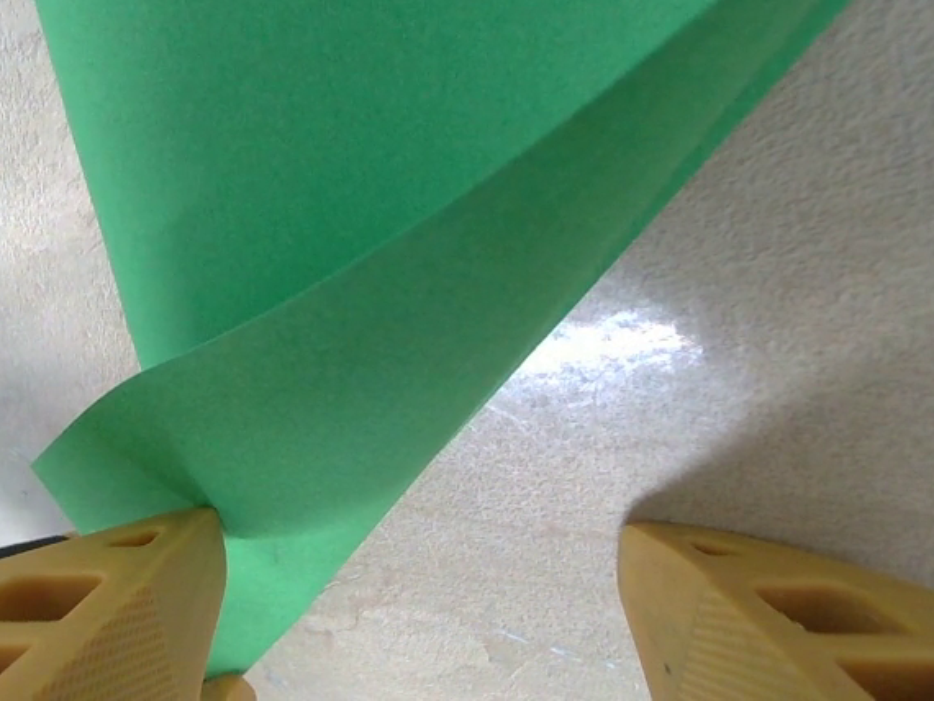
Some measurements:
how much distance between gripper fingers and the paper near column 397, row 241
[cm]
4.6
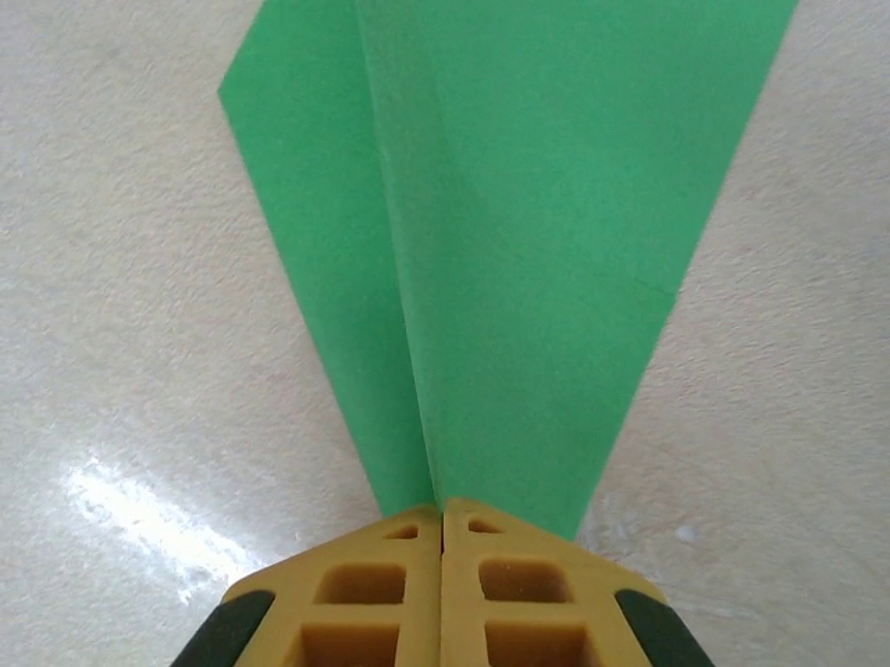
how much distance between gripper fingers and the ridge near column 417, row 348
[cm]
3.3
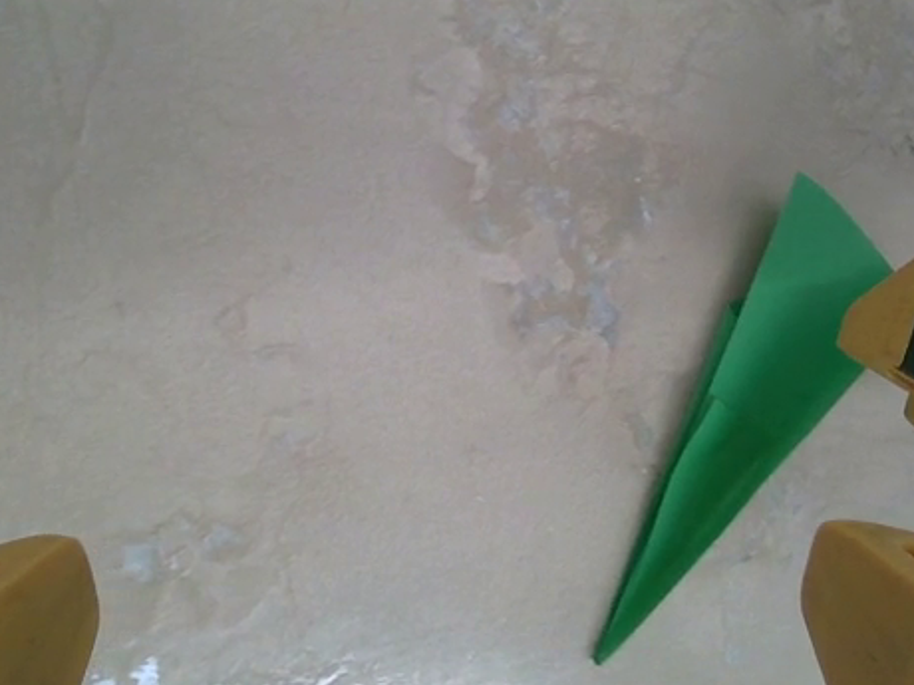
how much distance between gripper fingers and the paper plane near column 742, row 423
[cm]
22.0
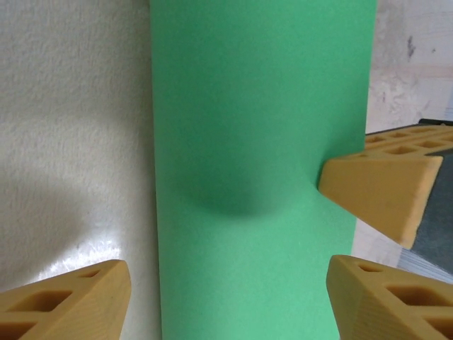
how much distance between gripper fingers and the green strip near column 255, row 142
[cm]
4.4
